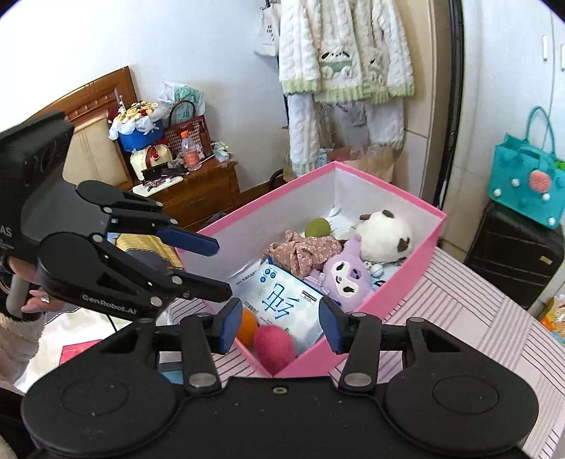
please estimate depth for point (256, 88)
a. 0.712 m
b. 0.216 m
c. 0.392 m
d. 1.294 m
d. 1.294 m

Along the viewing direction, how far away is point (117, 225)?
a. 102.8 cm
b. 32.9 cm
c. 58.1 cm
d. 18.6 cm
d. 18.6 cm

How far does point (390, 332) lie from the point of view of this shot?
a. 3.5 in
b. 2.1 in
a. 3.5 in

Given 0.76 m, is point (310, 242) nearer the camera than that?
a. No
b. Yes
b. Yes

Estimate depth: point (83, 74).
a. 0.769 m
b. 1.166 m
a. 0.769 m

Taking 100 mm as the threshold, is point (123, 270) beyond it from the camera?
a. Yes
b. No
a. Yes

